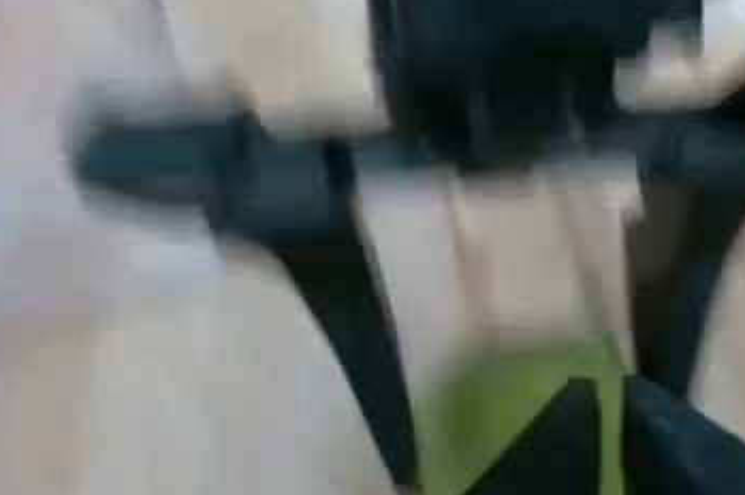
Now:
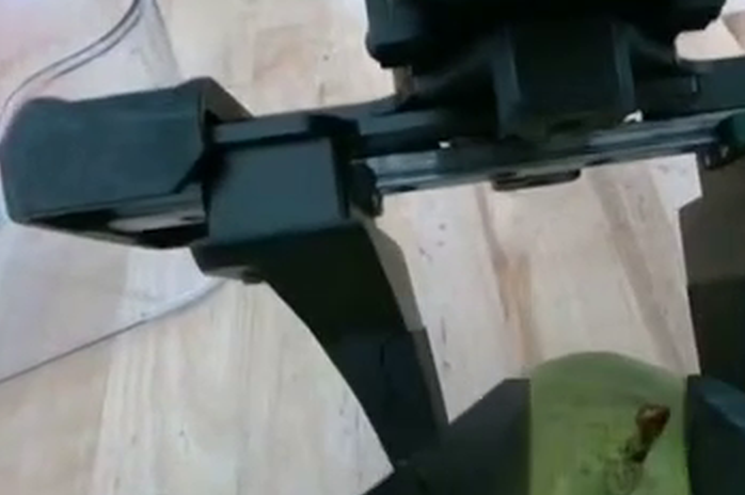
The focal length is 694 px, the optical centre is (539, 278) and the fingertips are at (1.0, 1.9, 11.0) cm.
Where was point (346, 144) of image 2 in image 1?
[341, 165]
